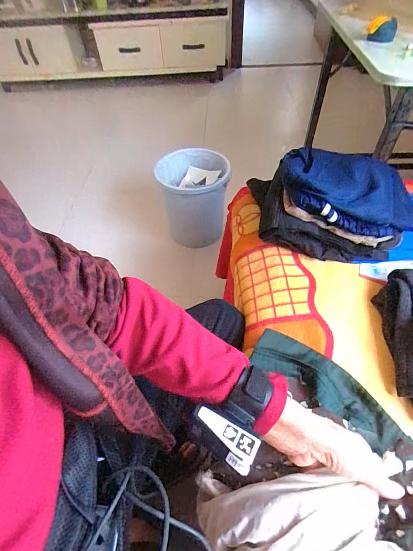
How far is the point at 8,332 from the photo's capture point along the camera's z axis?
213 millimetres

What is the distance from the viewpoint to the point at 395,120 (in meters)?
0.68

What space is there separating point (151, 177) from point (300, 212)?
2.610ft

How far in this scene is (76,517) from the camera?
28.3cm

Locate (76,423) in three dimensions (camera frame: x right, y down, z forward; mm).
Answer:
(-144, 165, 332)

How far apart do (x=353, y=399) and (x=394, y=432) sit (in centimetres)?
5.8

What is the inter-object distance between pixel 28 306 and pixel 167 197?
0.97m

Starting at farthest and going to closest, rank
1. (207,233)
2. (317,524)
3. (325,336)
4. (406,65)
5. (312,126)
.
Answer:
(312,126) → (207,233) → (406,65) → (325,336) → (317,524)

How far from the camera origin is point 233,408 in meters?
0.31

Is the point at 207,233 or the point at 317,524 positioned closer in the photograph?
the point at 317,524

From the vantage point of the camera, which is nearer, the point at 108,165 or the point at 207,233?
the point at 207,233

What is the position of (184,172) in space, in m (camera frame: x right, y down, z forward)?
(-0.086, -0.402, 1.163)

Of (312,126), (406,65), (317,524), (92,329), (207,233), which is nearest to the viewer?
(92,329)

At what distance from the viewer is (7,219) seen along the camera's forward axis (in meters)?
0.21

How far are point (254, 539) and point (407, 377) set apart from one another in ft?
0.96

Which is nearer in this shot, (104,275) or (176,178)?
(104,275)

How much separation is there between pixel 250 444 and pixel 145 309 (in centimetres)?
16.4

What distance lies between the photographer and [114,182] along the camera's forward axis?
136.1 centimetres

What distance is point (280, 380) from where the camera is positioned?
0.33m

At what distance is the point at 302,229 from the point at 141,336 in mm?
396

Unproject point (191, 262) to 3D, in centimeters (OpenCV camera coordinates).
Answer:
(-6.6, -5.5, 127.8)

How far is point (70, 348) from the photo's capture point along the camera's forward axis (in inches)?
10.08

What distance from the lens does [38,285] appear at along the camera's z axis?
0.758ft
